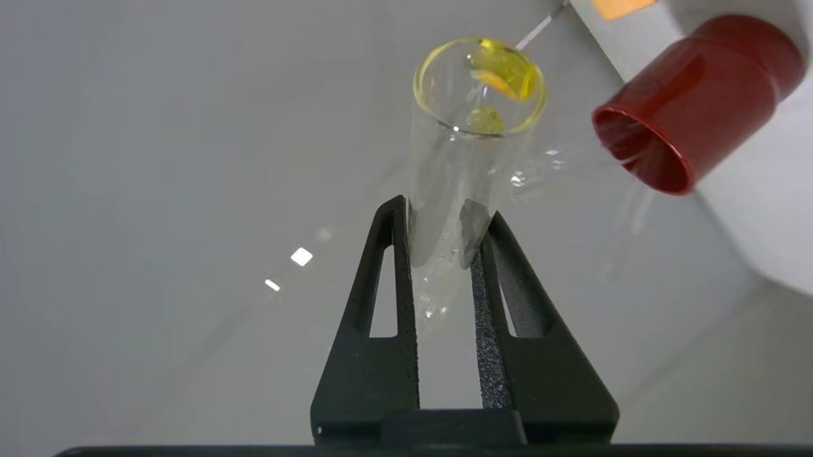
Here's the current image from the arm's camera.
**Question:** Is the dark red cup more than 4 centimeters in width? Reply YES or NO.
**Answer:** YES.

